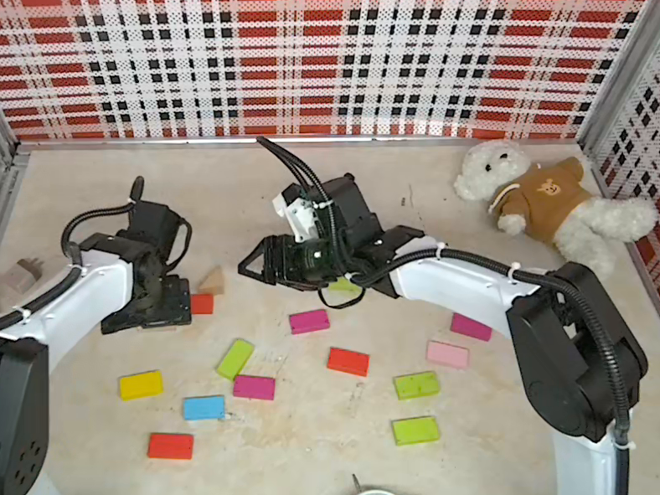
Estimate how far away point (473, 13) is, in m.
1.07
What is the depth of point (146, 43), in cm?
111.2
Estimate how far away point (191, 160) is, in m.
1.23
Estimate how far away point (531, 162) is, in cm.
108.1
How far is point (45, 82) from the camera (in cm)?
116.9
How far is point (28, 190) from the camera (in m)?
1.18
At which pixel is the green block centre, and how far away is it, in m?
(238, 354), 0.941 m
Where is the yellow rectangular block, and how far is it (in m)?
(143, 384), 0.911 m
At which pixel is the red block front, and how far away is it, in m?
(164, 446), 0.857 m
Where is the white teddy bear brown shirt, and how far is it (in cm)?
(550, 204), 103.0 cm
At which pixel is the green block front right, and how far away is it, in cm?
(407, 431), 87.0 cm
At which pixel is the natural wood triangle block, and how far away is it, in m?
(214, 281), 1.012 m
